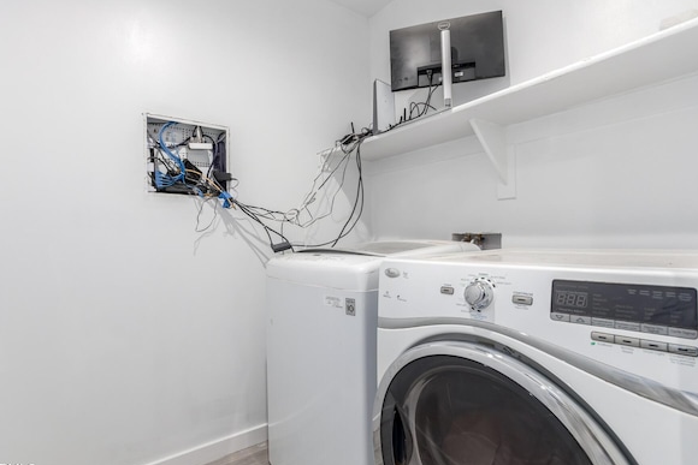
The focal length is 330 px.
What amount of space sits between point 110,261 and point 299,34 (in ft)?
5.06

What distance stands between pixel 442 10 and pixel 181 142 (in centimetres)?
150

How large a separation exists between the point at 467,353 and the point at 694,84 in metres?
1.17

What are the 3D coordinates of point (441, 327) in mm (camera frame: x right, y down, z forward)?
(206, 214, 755)

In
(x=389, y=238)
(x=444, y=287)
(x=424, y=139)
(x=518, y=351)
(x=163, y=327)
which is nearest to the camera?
(x=518, y=351)

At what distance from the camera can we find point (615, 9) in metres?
1.25

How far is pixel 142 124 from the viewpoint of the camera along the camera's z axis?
1.40 metres

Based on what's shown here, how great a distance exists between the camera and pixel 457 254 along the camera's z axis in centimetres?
121

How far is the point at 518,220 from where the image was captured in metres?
1.50

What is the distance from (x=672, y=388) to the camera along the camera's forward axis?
0.48m

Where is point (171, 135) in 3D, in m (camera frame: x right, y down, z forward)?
(-0.81, -0.44, 1.48)

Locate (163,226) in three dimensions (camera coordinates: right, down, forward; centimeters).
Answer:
(-83, -3, 144)

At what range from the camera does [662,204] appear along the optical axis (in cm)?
114

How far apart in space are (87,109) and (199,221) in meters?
0.60

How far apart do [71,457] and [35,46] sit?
1.56 m

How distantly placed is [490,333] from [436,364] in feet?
0.52

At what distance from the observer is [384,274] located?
894mm

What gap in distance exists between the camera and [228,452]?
5.12 feet

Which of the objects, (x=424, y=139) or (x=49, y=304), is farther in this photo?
(x=424, y=139)

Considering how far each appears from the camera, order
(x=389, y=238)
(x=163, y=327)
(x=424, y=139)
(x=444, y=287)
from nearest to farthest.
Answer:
(x=444, y=287)
(x=163, y=327)
(x=424, y=139)
(x=389, y=238)

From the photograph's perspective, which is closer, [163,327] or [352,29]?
[163,327]

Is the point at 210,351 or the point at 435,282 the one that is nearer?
the point at 435,282

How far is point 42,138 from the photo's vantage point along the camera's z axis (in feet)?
3.92
